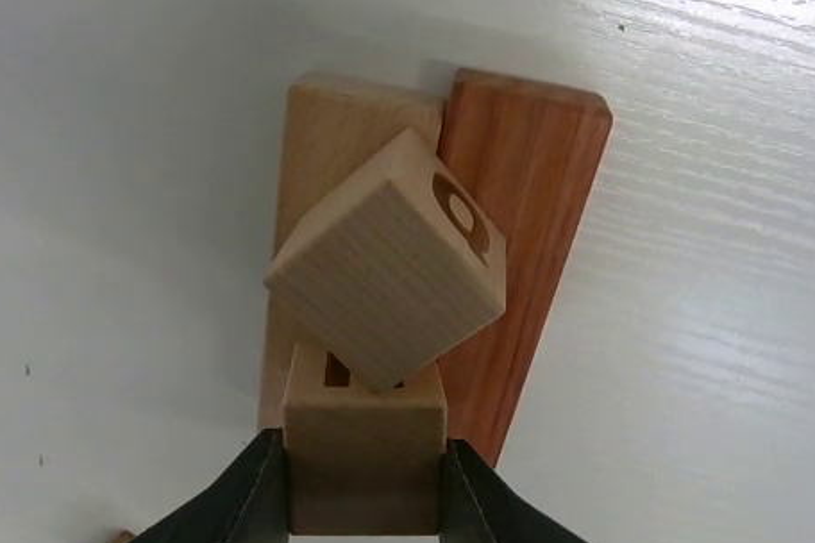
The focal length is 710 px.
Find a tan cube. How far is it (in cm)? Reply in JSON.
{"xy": [388, 272], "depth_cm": 11.0}
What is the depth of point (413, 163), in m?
0.12
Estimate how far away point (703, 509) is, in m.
0.18
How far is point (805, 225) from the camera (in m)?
0.14
